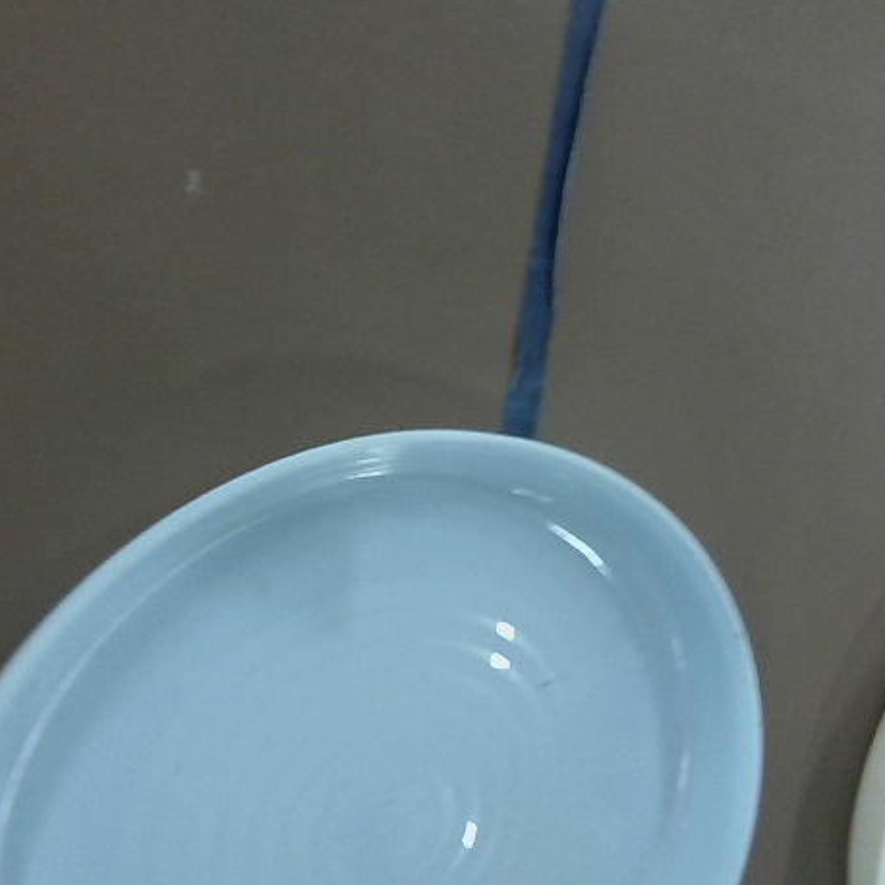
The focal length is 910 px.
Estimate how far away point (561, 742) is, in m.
0.216
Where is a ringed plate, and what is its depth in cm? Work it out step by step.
Position in the image: (364, 712)
Edges: (14, 657), (752, 657)
Span in pixels = 752 - 14 = 738 px
Physical span: about 16.5 cm
Depth = focal length * physical span / span in pixels = 910 * 16.5 / 738 = 20.3 cm
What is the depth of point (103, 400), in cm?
17.5
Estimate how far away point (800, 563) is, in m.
0.255
